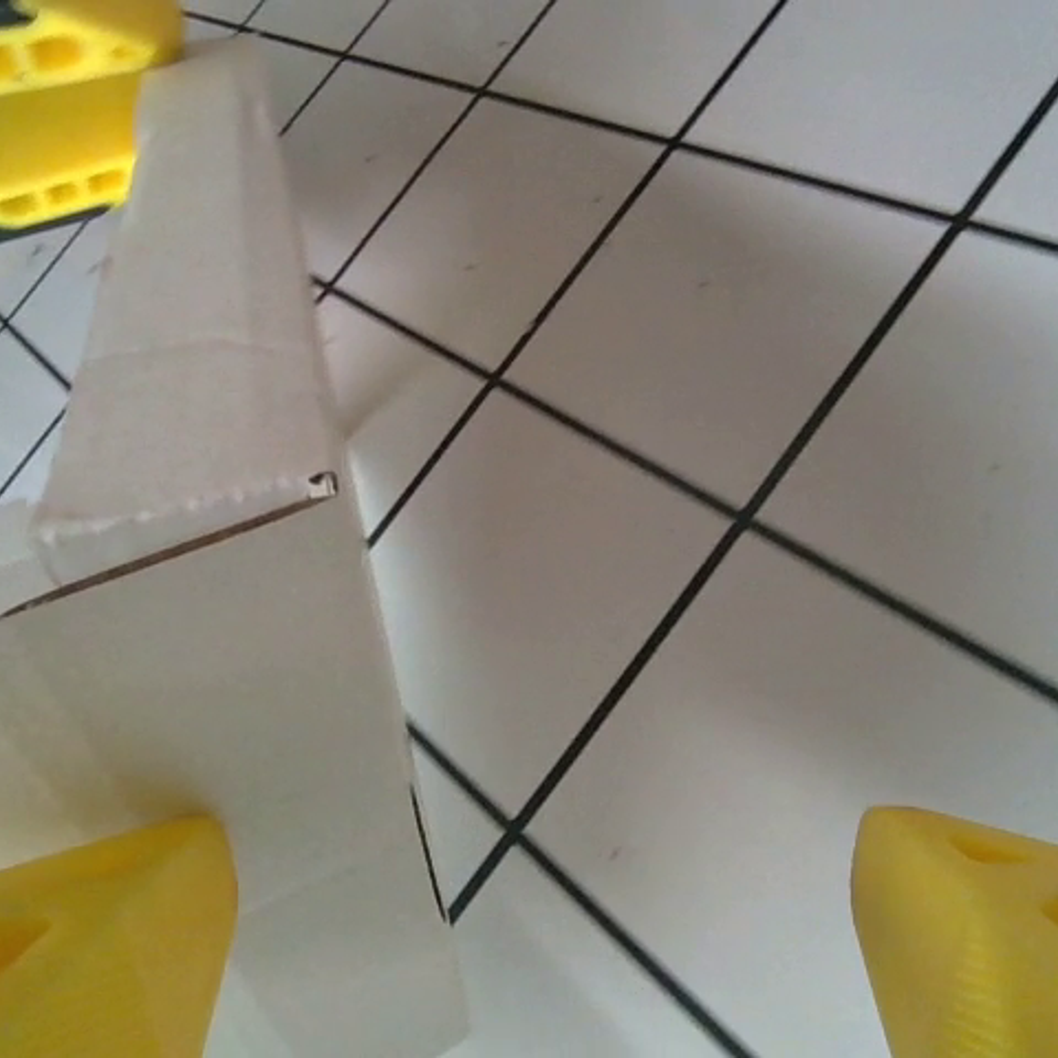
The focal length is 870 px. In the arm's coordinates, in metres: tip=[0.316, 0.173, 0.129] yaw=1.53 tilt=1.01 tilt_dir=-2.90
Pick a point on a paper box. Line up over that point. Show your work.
Paper box: pixel (139, 649)
Going straight down, the gripper lands at: (760, 926)
Offset right in the image ~ -0.018 m
Offset up in the image ~ 0.012 m
Image right, in the arm's axes = (cos(yaw), sin(yaw)) = (cos(1.53), sin(1.53)) = (0.041, 0.999)
Image up, in the arm's axes = (-sin(yaw), cos(yaw)) = (-0.999, 0.041)
Move = offset right * image right + offset up * image up = -0.018 * (0.041, 0.999) + 0.012 * (-0.999, 0.041) = (-0.013, -0.017) m
New position = tip + move = (0.316, 0.173) + (-0.013, -0.017) = (0.303, 0.156) m
Distance to move = sqrt((-0.013)**2 + (-0.017)**2) = 0.021 m
Lined up before the move (within 0.02 m)? 0.021 >= 0.02, so no
